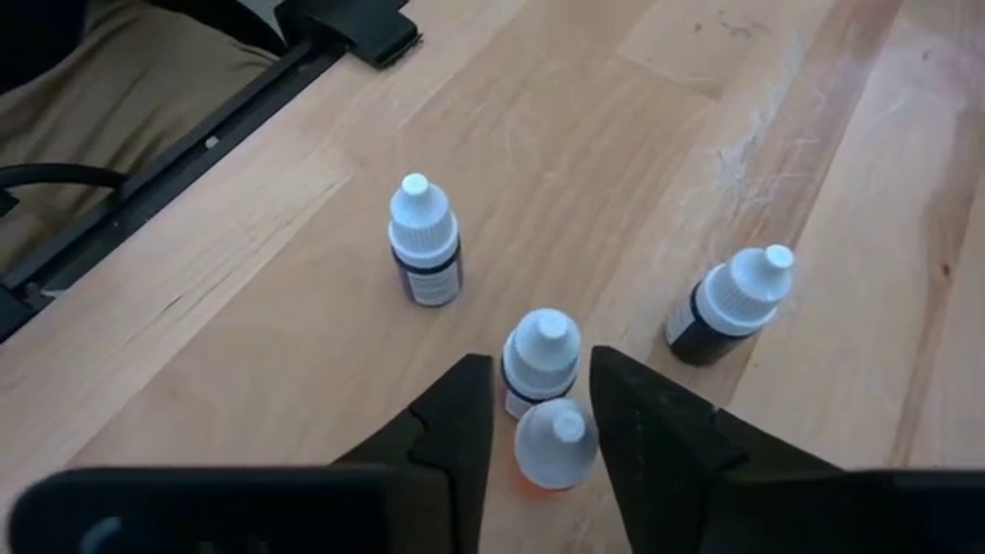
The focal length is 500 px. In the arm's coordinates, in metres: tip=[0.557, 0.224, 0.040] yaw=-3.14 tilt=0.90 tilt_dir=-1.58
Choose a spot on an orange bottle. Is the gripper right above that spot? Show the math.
Orange bottle: at (550, 443)
Spot straight below the gripper: (544, 363)
Offset right in the image ≈ 0.000 m
Offset up in the image ≈ -0.018 m
Image right, in the arm's axes = (cos(yaw), sin(yaw)) = (cos(-3.14), sin(-3.14)) = (-1.000, -0.002)
Image up, in the arm's axes = (-sin(yaw), cos(yaw)) = (0.002, -1.000)
Move = offset right × image right + offset up × image up = 0.000 × (-1.000, -0.002) + (-0.018) × (0.002, -1.000) = (0.000, 0.018) m
New position = tip + move = (0.557, 0.224) + (0.000, 0.018) = (0.557, 0.242) m
Length of the move = √(0.000² + 0.018²) = 0.018 m
Lined up (within 0.02 m)? 0.018 < 0.02, so yes
